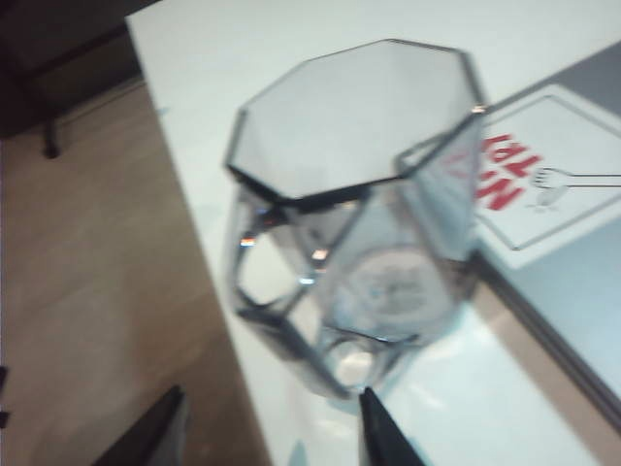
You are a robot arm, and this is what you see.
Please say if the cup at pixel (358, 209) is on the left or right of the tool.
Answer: Right
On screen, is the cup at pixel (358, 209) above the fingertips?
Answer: Yes
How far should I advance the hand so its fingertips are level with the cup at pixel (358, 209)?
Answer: 3.6 cm
